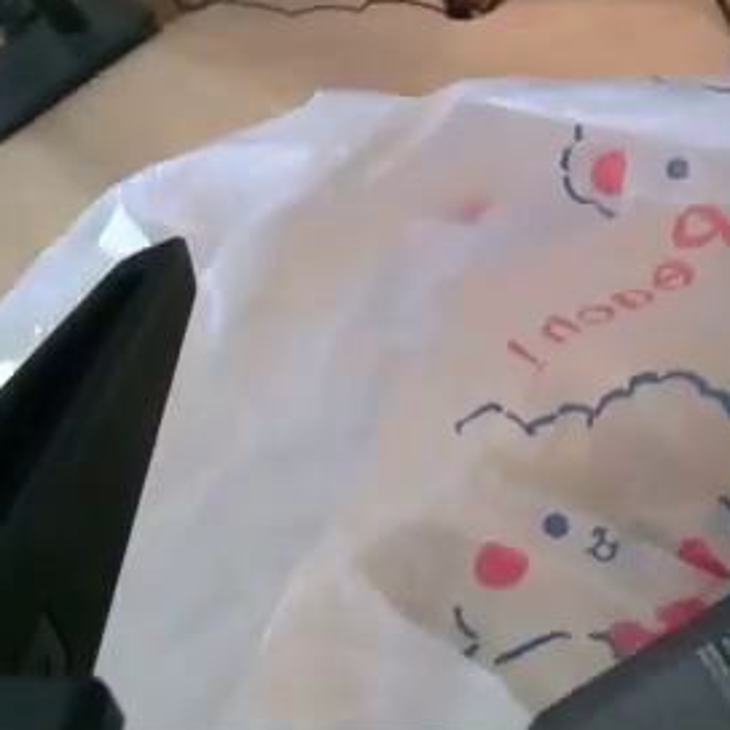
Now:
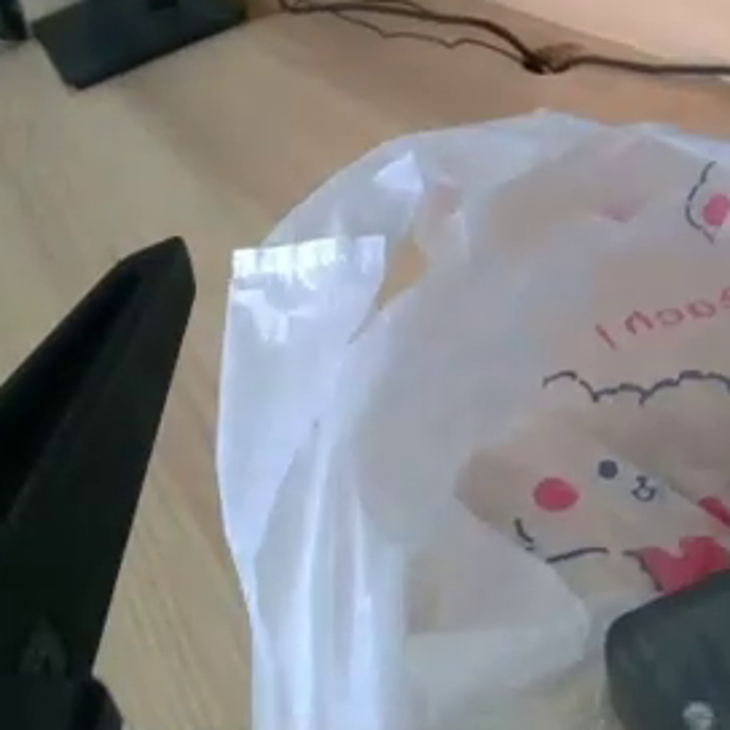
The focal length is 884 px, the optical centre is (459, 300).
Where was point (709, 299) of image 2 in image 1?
[640, 285]
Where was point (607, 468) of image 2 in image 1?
[555, 524]
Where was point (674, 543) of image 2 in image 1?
[652, 613]
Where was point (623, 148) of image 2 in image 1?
[448, 121]
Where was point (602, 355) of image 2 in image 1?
[527, 376]
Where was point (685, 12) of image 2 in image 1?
out of view
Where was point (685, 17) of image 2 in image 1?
out of view
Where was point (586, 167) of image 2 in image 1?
[399, 160]
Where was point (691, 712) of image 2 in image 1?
out of view
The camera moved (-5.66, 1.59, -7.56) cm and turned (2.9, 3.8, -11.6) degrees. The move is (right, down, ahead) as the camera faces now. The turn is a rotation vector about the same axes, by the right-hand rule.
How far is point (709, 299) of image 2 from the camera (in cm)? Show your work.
Match in image 1: (640, 285)
Lens distortion: small
With the camera's turn undone = (640, 285) rotated by (-2.9, -3.8, 11.6) degrees = (575, 360)
Shift in x = 575 - 709 = -134 px
Pixels from centre = 575 - 459 = 116 px
Depth = (focal length * move right - pixels from centre * move ahead) / shift = (884 * (-5.66) - 116 * (-7.56)) / (-134) = (-5003.44 - (-876.96)) / (-134) = -4126.48 / (-134) = 30.8 cm
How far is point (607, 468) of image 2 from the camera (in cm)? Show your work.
Match in image 1: (555, 524)
Lens distortion: small
With the camera's turn undone = (555, 524) rotated by (-2.9, -3.8, 11.6) degrees = (445, 580)
Shift in x = 445 - 607 = -162 px
Pixels from centre = 445 - 459 = -14 px
Depth = (focal length * move right - pixels from centre * move ahead) / shift = (884 * (-5.66) - (-14) * (-7.56)) / (-162) = (-5003.44 - 105.84) / (-162) = -5109.28 / (-162) = 31.5 cm
